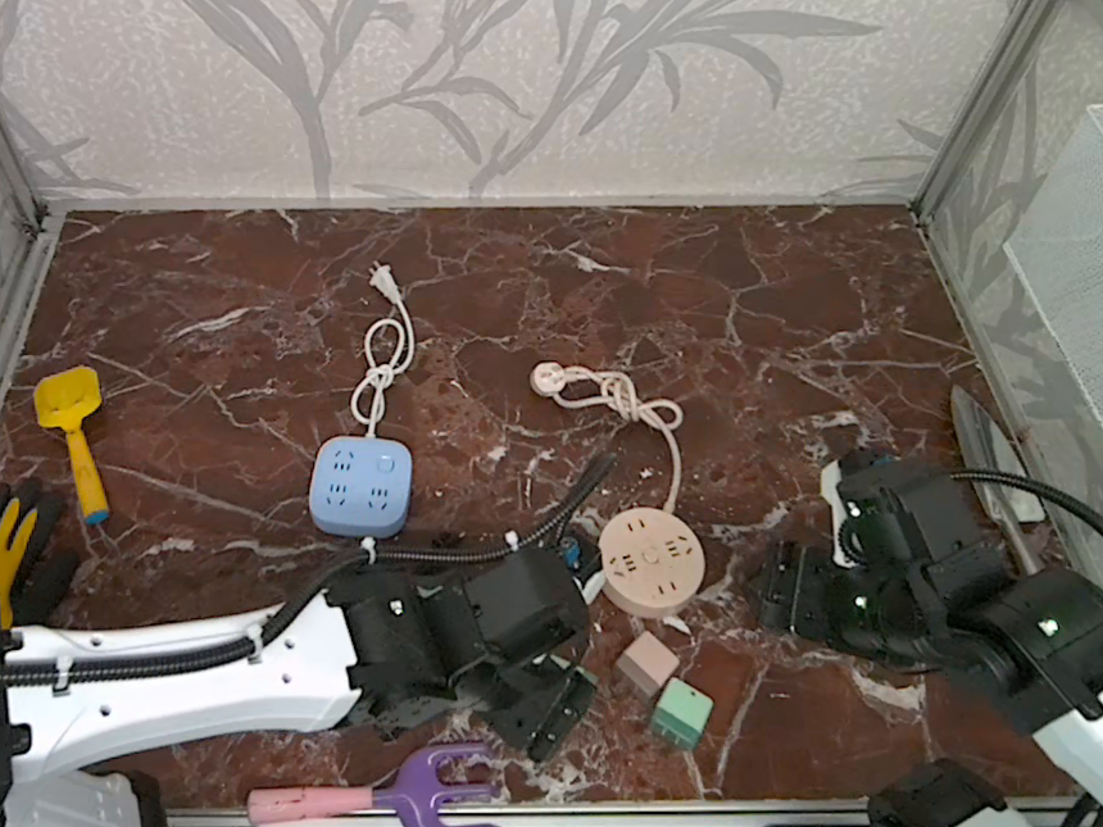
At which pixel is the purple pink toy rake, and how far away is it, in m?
(418, 793), 0.782 m
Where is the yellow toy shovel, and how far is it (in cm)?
(64, 399), 102.8 cm
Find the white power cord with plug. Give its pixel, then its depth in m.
(389, 342), 1.096 m
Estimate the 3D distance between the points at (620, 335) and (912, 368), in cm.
33.2
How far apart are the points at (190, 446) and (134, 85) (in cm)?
44.4
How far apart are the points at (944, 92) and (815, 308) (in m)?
0.312
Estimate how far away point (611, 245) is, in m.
1.203
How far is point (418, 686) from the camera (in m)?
0.541
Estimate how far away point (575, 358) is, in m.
1.090
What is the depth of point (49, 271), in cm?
117.9
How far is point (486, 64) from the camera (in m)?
1.125
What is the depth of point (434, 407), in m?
1.047
